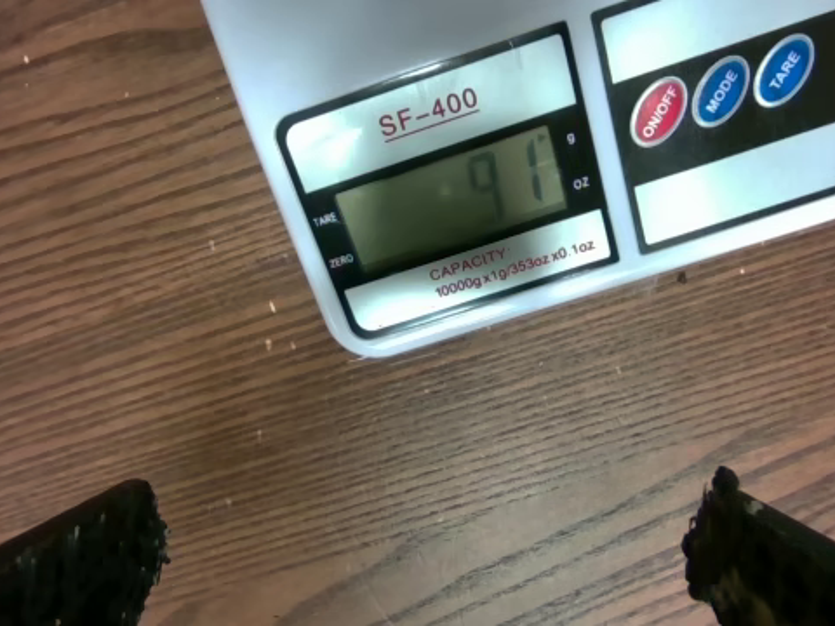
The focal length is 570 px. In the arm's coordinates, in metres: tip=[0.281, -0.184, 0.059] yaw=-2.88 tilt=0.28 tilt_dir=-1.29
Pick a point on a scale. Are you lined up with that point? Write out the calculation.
Scale: at (527, 150)
Spot straight below the gripper: (437, 390)
Error right in the picture ~ 0.020 m
Error up in the picture ~ 0.065 m
Picture right, in the arm's axes = (cos(yaw), sin(yaw)) = (cos(-2.88), sin(-2.88)) = (-0.966, -0.259)
Picture up, in the arm's axes = (-sin(yaw), cos(yaw)) = (0.259, -0.966)
Move = error right * picture right + error up * picture up = 0.020 * (-0.966, -0.259) + 0.065 * (0.259, -0.966) = (-0.002, -0.068) m
New position = tip + move = (0.281, -0.184) + (-0.002, -0.068) = (0.279, -0.252) m
Distance to move = sqrt((-0.002)**2 + (-0.068)**2) = 0.068 m
Lined up (within 0.02 m)? 0.068 >= 0.02, so no
